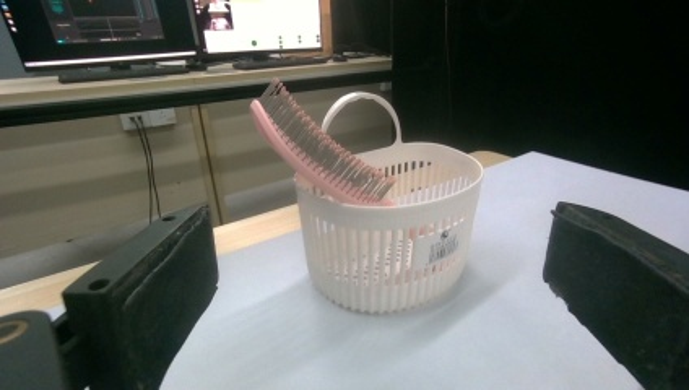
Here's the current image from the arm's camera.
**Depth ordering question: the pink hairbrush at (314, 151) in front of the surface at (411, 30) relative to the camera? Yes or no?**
yes

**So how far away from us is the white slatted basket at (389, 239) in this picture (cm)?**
approx. 24.3 centimeters

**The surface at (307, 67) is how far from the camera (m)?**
approx. 1.538 meters

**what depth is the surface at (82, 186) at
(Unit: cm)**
approx. 119.0 centimeters

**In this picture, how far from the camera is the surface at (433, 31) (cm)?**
approx. 136.0 centimeters

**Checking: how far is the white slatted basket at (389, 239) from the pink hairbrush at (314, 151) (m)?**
approx. 0.078 meters

